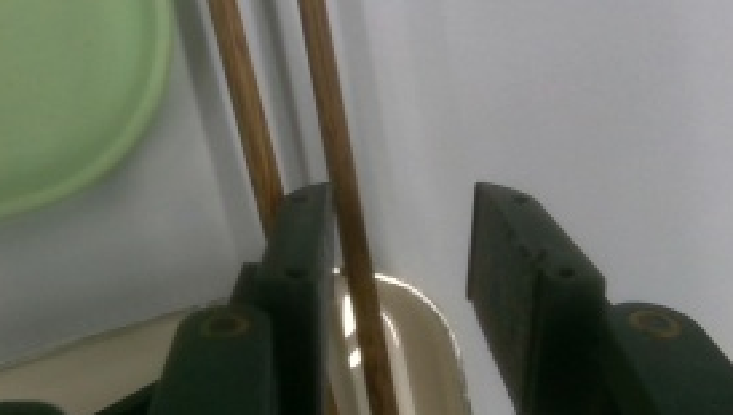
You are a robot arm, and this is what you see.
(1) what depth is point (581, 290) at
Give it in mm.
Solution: It's 72 millimetres away.
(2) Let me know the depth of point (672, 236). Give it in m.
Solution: Its depth is about 0.171 metres.
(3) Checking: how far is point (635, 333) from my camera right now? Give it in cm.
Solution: 6.8 centimetres.
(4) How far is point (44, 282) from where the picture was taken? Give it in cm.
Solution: Estimated at 11.6 centimetres.
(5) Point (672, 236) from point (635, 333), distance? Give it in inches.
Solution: It comes to 4.7 inches.
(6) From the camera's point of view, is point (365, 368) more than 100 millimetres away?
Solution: yes
